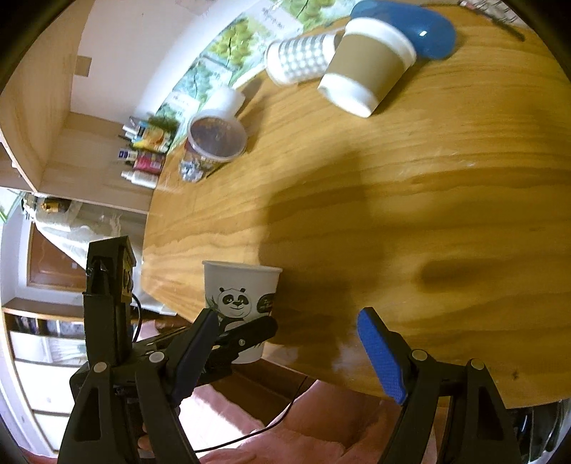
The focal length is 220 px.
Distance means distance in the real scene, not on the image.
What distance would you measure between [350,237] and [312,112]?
155 mm

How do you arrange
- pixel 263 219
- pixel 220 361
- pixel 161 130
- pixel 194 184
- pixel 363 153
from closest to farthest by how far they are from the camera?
pixel 220 361
pixel 363 153
pixel 263 219
pixel 194 184
pixel 161 130

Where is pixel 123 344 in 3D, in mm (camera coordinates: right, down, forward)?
(-105, 59, 100)

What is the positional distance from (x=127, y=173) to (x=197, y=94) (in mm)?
334

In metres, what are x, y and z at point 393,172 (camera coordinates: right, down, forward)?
(0.083, -0.063, 0.153)

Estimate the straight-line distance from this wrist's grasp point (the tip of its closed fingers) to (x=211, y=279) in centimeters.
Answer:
7.5

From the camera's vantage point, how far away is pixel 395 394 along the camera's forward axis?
0.204ft

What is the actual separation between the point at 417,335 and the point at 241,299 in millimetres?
135

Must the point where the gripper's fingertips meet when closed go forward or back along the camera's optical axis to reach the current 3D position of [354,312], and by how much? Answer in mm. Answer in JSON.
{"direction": "forward", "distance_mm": 34}

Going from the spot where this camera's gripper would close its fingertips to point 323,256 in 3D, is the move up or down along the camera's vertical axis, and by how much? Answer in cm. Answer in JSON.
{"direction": "up", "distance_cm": 3.2}

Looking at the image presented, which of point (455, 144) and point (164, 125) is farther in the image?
point (164, 125)

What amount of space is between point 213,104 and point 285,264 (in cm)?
28.6

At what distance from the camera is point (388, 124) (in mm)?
156

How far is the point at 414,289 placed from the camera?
135mm

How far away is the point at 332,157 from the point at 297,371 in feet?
0.674

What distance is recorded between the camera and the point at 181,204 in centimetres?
41.7

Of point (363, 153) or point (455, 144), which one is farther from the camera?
point (363, 153)

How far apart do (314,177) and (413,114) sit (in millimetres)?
114

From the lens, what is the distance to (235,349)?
13.7 centimetres

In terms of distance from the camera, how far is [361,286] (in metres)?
0.162

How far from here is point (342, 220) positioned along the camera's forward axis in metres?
0.179

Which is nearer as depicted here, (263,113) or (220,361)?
(220,361)

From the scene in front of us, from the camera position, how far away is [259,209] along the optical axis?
0.248 m

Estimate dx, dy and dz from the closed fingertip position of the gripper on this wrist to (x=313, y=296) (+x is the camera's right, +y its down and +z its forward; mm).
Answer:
(21, 3, 59)

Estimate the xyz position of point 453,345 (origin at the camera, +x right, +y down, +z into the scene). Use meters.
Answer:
(0.113, 0.064, 0.109)

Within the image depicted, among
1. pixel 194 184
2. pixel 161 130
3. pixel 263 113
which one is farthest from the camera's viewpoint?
pixel 161 130

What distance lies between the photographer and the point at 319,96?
0.209 meters
